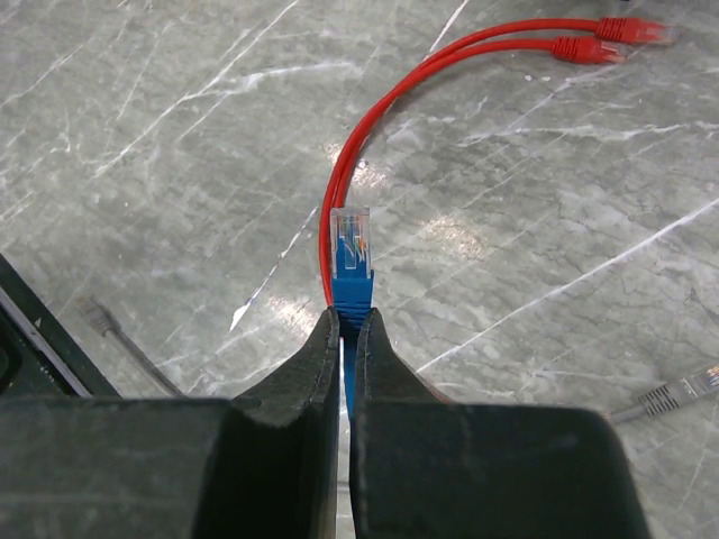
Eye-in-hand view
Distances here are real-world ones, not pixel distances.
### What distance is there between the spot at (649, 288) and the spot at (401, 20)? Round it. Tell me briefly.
Approximately 0.24m.

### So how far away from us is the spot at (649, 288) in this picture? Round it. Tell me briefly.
0.25m or so.

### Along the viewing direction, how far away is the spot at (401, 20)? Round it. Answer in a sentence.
Its depth is about 0.32m.

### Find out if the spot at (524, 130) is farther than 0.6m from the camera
no

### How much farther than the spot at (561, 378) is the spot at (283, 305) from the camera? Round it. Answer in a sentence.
It's 0.06m deeper.

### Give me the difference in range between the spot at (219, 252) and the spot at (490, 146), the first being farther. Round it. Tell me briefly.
0.05m behind.

